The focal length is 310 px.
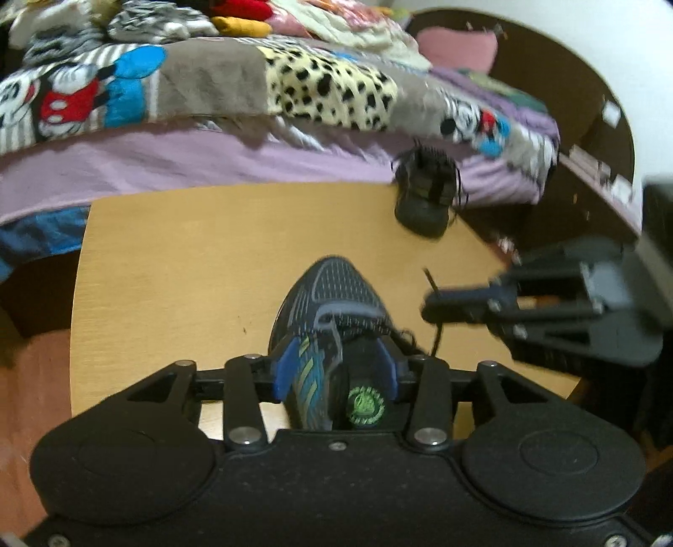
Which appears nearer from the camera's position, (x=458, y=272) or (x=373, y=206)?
(x=458, y=272)

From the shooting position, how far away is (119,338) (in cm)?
23.2

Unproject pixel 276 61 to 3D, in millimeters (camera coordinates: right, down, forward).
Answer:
(-101, -347, 428)

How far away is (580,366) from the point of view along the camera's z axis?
110mm

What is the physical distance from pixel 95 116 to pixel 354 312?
0.45 m

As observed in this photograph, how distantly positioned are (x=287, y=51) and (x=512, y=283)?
1.800ft

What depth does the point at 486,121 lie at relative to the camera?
0.77 metres

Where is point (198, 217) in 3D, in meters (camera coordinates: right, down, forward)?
(-0.181, -0.070, 0.377)

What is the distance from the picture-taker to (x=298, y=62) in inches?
17.75

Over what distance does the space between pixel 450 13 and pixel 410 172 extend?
1880 mm

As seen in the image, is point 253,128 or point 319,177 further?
point 319,177

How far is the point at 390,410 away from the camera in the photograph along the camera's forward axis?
0.20 m

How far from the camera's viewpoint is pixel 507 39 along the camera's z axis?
3.817 feet

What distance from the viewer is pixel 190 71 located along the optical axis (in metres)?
0.36

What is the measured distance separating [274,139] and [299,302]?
0.37 meters

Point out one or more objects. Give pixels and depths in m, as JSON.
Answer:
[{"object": "dark blue running shoe", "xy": [337, 303], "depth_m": 0.256}, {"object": "wooden table", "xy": [189, 261], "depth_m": 0.323}]

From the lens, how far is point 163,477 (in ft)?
0.14

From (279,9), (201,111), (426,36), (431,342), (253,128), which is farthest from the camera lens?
(426,36)
